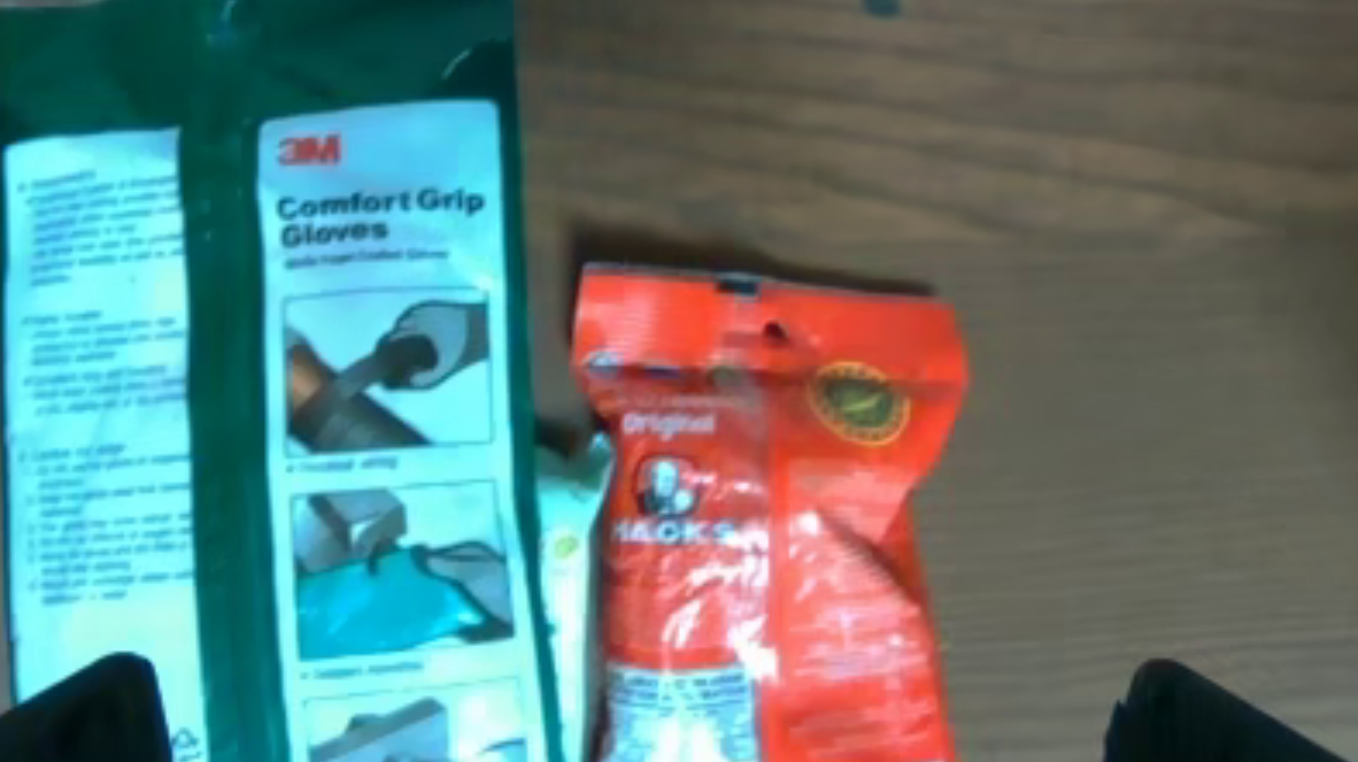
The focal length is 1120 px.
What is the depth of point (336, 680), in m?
0.263
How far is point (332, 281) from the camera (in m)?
0.273
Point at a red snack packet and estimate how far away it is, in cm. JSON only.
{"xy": [773, 391], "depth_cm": 30.1}
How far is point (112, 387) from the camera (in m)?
0.275
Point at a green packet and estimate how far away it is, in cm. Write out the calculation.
Location: (274, 515)
Edge pixels: (7, 490), (529, 443)
Size in pixels = sqrt((529 - 7)**2 + (490 - 443)**2) = 524 px
True size ~ 13.1 cm
Distance = focal length * true size / size in pixels = 1120 * 13.1 / 524 = 28.0 cm
